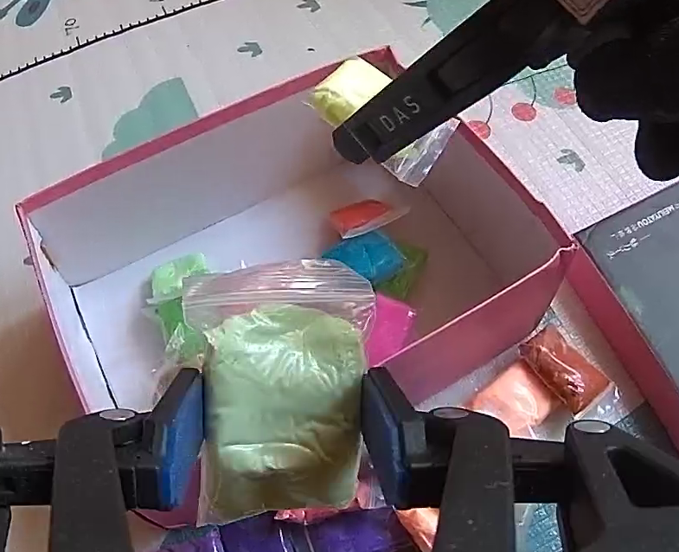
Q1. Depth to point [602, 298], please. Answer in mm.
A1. 433 mm

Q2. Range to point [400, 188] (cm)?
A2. 50.7 cm

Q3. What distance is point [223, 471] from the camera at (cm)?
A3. 14.2 cm

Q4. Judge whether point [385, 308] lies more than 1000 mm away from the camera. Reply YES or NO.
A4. NO

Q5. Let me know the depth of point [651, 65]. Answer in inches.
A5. 5.9 in

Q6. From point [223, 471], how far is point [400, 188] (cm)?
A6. 39.0 cm

